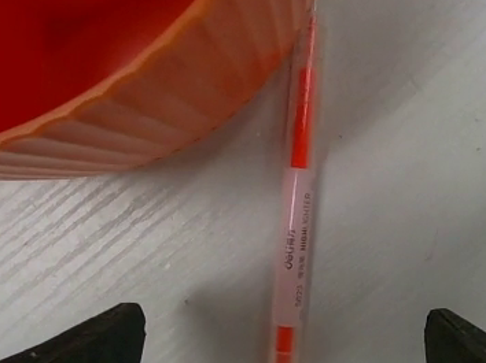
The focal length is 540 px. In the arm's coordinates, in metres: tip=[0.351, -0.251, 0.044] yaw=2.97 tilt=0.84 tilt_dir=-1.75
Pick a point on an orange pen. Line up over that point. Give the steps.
Orange pen: pixel (294, 245)
Where the gripper would land: (283, 307)
Offset right in the picture ≈ 0.004 m
Offset up in the picture ≈ 0.019 m
Picture right, in the arm's axes = (cos(yaw), sin(yaw)) = (cos(2.97), sin(2.97)) = (-0.985, 0.171)
Picture up, in the arm's axes = (-sin(yaw), cos(yaw)) = (-0.171, -0.985)
Move = offset right × picture right + offset up × picture up = 0.004 × (-0.985, 0.171) + 0.019 × (-0.171, -0.985) = (-0.007, -0.018) m
Goal = tip + move = (0.351, -0.251) + (-0.007, -0.018) = (0.344, -0.269) m
Distance to move = √((-0.007)² + (-0.018)²) = 0.019 m
Lined up already (within 0.02 m)? 0.019 < 0.02, so yes
